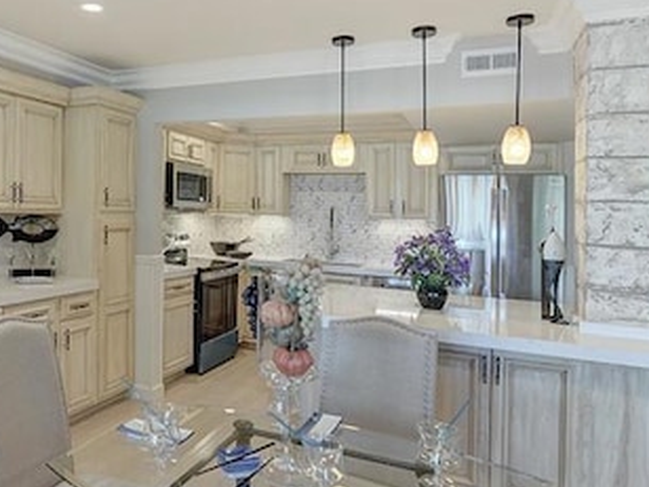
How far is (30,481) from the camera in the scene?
1.97 m

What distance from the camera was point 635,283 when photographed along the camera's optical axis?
323cm

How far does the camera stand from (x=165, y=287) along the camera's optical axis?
201 inches

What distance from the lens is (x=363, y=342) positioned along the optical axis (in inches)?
102

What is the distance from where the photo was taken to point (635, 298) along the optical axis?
3.24m

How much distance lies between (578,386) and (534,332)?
0.29m

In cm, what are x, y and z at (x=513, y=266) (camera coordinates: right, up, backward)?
(150, -20, -580)

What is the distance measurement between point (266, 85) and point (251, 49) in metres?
0.33

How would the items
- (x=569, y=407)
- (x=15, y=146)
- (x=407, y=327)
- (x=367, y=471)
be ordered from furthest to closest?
(x=15, y=146)
(x=569, y=407)
(x=407, y=327)
(x=367, y=471)

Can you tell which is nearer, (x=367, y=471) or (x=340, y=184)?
(x=367, y=471)

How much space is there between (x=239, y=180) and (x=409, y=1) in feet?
12.6

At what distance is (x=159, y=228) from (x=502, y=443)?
273 centimetres

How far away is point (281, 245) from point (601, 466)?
182 inches

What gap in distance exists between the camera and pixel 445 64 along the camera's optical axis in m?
4.10

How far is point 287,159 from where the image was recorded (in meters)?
6.87

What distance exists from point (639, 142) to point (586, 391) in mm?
1131

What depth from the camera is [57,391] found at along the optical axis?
2.20 meters

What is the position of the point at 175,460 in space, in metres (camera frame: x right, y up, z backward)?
(-0.47, -0.69, -1.94)

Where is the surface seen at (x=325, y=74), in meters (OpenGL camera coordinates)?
(-0.03, 1.08, -4.27)

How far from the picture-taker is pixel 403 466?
6.71 feet

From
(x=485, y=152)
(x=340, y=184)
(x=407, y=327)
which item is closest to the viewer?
(x=407, y=327)

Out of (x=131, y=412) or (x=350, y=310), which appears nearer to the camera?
(x=350, y=310)

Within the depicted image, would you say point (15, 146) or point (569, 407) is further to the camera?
point (15, 146)
